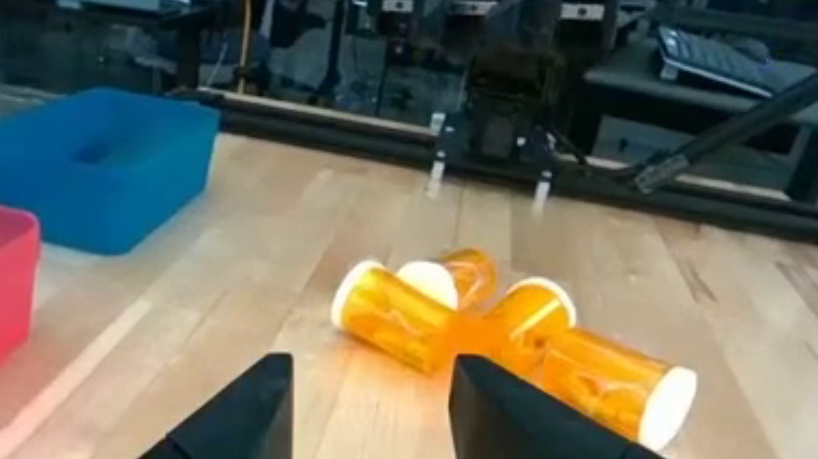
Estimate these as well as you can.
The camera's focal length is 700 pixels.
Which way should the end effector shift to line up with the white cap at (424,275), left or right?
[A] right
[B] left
A
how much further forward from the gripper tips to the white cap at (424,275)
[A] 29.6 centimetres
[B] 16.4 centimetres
A
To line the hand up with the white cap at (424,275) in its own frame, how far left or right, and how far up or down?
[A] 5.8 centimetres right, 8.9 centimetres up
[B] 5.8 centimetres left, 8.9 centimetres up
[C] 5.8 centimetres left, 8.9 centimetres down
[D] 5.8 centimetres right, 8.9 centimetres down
D
